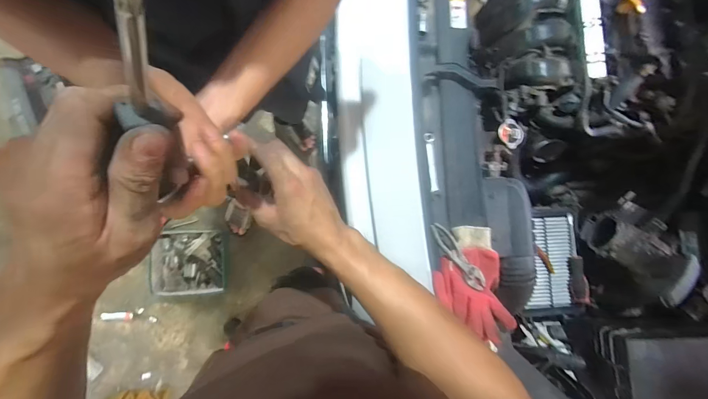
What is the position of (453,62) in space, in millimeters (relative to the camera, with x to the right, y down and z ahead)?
(192, -264, 643)

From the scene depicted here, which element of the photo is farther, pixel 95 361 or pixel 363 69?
pixel 95 361

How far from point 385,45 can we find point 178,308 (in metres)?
1.28

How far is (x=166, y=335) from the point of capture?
52.81 inches

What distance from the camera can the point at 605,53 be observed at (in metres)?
0.71

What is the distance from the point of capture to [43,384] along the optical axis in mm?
217

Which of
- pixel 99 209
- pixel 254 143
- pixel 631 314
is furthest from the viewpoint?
pixel 631 314

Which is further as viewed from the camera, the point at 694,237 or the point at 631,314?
the point at 631,314

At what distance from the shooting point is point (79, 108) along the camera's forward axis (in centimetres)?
14.7

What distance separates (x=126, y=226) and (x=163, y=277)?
53.20 inches

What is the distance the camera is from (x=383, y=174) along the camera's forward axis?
0.63m

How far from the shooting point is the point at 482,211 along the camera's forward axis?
62.1cm

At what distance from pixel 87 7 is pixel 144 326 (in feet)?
4.36

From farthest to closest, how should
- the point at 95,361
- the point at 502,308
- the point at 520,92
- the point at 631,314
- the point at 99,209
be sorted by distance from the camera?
the point at 95,361 → the point at 631,314 → the point at 520,92 → the point at 502,308 → the point at 99,209

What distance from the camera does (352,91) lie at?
66.9 centimetres

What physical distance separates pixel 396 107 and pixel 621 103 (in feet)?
1.57

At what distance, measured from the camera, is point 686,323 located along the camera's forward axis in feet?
2.20

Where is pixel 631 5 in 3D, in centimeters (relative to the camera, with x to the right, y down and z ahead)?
(56.2, -39.1, 67.4)

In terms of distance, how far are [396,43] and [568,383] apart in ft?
2.76

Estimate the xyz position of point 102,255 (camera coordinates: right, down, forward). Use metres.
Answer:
(-0.130, 0.029, 0.172)

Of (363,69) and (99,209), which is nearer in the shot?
(99,209)

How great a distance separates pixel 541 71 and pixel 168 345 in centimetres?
157.3

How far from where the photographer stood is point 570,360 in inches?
29.22
